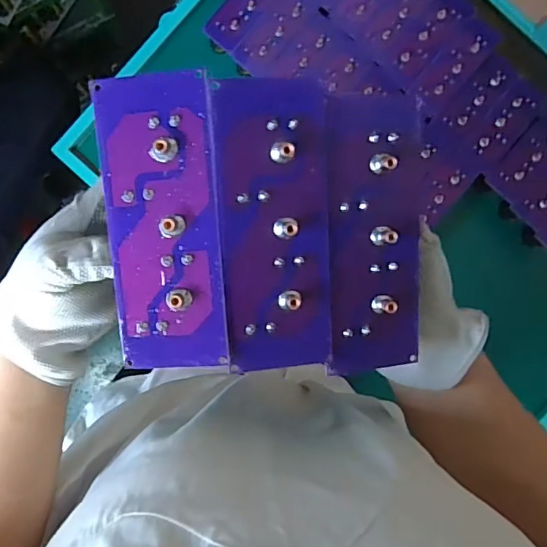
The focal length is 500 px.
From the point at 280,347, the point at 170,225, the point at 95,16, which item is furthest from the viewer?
the point at 95,16

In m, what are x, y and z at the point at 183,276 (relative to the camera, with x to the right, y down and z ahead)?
(-0.044, 0.002, 0.239)

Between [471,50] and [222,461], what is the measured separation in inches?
28.66

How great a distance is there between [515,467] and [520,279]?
0.525 metres

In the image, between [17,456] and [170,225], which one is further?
[17,456]

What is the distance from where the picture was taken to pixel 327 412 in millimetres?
314

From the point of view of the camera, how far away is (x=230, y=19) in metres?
0.736

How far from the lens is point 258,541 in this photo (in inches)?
7.34

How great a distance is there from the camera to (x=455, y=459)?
0.331m

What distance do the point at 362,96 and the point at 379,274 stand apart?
0.557 m

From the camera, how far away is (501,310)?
0.831 metres

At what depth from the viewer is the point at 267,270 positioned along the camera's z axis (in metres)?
0.245

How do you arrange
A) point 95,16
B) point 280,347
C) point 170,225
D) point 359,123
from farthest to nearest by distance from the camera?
point 95,16, point 359,123, point 280,347, point 170,225

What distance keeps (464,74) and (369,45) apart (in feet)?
0.461

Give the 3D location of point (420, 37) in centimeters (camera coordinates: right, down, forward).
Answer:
(20.4, -33.2, 75.5)

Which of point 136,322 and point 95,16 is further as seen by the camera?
point 95,16

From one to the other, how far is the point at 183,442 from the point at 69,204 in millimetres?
141

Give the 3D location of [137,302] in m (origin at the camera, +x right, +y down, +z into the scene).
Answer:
(-0.067, 0.014, 0.241)

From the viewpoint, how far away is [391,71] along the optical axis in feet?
2.482

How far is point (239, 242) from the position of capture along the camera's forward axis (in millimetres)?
239

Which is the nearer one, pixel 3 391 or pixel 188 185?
pixel 188 185

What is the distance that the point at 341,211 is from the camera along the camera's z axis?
9.93 inches

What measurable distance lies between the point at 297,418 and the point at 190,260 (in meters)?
0.121
